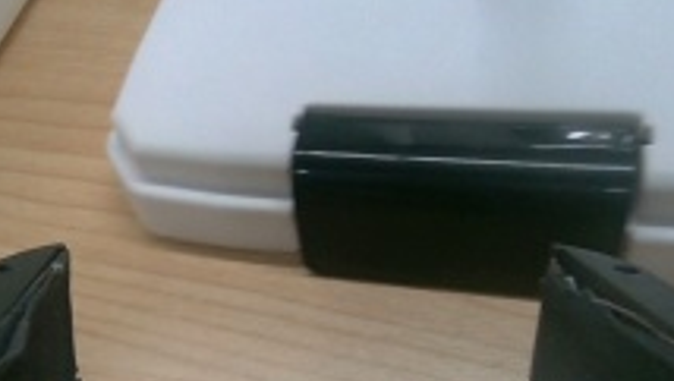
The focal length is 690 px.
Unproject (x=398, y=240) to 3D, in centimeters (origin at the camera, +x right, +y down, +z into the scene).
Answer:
(1.3, 1.2, 15.5)

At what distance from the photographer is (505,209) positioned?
14.5 centimetres

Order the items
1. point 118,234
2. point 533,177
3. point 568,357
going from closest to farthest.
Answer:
point 568,357, point 533,177, point 118,234

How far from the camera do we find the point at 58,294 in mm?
84

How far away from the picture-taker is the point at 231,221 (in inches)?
6.54

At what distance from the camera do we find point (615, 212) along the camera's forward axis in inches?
5.59

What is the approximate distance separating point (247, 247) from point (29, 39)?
0.14m

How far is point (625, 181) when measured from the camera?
0.14m

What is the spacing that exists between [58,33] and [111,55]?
29 mm

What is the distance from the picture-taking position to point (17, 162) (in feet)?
0.68

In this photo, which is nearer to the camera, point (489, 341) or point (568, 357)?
point (568, 357)

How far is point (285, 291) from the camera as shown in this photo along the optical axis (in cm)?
16.6

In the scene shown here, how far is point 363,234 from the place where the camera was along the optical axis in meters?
0.16

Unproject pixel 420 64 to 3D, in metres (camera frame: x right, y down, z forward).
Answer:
(0.018, -0.028, 0.164)

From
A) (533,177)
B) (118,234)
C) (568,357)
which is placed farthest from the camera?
(118,234)

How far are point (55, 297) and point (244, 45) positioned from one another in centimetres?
10.7

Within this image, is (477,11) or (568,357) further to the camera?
(477,11)

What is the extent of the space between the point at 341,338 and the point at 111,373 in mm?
56

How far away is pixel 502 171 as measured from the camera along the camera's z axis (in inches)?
5.68

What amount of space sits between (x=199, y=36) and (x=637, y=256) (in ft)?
0.38

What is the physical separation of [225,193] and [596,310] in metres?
0.10

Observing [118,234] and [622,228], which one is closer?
[622,228]

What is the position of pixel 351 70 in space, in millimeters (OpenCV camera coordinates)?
(3, -28, 166)
